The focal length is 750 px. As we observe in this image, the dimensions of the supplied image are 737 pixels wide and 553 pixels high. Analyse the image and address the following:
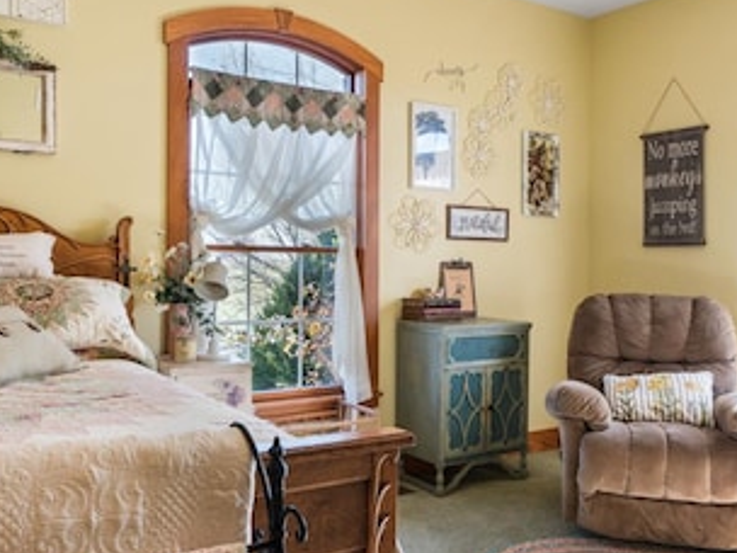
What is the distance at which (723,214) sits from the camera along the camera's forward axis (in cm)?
436

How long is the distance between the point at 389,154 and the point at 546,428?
211cm

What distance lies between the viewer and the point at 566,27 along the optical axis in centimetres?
509

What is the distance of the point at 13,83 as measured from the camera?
321cm

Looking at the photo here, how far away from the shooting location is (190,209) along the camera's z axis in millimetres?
3677

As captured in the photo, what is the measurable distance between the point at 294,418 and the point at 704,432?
2027 millimetres

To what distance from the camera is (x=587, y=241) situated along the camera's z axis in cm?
521

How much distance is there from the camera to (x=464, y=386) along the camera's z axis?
4104mm

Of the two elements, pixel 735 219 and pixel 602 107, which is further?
pixel 602 107

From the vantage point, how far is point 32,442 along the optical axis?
53.8 inches

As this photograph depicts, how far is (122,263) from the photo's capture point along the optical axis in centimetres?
340

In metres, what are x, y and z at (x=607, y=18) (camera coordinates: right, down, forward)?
(1.64, -1.76, 5.09)

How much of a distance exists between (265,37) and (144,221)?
46.9 inches

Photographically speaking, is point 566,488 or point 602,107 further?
point 602,107

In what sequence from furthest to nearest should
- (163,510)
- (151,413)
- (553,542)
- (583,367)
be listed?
(583,367) → (553,542) → (151,413) → (163,510)

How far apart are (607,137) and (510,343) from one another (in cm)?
174

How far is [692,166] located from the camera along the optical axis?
451 centimetres

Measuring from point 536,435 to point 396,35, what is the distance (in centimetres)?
267

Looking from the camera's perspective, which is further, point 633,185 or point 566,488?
point 633,185

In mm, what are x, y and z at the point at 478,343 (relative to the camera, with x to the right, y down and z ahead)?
(623, 375, 4160)

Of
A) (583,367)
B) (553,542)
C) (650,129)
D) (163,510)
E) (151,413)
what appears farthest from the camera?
(650,129)

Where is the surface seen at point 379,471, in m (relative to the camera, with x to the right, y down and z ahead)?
(0.03, 0.44, 1.66)

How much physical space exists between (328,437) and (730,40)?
3.89 metres
